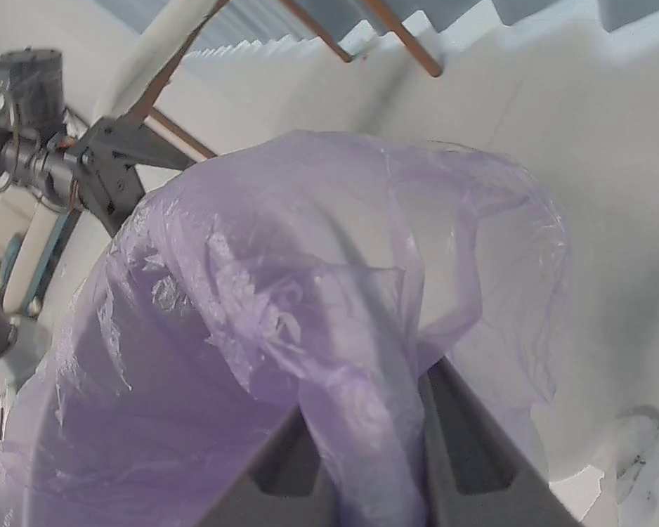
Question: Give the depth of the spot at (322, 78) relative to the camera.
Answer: 0.956 m.

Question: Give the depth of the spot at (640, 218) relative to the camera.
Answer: 0.327 m.

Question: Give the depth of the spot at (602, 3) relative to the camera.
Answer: 0.325 m.

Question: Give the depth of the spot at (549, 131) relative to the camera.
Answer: 0.440 m.

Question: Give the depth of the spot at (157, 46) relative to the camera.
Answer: 0.370 m.

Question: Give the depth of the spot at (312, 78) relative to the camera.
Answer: 0.991 m.

